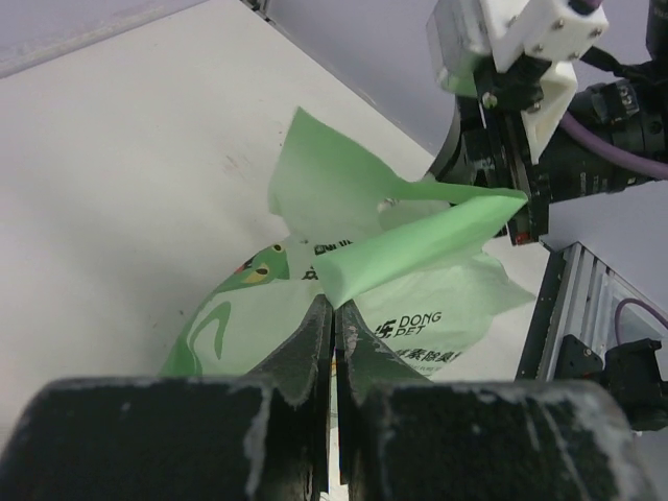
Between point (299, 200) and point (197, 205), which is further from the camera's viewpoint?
point (197, 205)

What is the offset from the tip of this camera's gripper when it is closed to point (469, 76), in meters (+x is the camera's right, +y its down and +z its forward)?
(0.058, -0.094, 0.025)

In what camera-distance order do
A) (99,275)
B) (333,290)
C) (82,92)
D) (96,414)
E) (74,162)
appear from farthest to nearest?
1. (82,92)
2. (74,162)
3. (99,275)
4. (333,290)
5. (96,414)

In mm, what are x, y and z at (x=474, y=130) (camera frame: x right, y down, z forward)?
(69, -62, 210)

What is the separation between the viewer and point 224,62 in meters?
0.593

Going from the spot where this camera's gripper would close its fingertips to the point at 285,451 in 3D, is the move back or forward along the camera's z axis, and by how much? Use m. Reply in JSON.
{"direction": "back", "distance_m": 0.105}

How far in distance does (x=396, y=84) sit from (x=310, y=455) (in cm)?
74.1

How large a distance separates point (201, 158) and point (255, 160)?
0.220ft

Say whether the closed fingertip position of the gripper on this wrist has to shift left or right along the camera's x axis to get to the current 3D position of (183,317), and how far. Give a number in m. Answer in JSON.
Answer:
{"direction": "left", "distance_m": 0.153}

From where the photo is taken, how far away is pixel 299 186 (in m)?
0.243

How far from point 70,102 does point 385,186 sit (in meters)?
0.438

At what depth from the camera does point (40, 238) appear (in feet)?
1.254

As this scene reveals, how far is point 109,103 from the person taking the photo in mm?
481

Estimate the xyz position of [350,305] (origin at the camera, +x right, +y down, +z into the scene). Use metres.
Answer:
(0.003, 0.018, 0.129)

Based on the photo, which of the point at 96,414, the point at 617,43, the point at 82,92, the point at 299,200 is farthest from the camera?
the point at 617,43

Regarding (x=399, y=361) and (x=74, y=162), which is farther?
(x=74, y=162)

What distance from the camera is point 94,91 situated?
18.92 inches

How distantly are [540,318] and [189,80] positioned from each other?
616 mm

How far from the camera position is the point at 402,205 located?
202mm

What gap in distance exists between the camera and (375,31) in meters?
0.675

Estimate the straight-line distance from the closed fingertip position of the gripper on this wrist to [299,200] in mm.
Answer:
107

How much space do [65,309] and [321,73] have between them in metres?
0.513

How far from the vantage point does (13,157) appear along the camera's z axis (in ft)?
1.335

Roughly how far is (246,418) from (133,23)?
0.666m

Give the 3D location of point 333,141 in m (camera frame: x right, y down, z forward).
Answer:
(-0.004, -0.062, 0.235)

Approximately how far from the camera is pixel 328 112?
2.082 feet
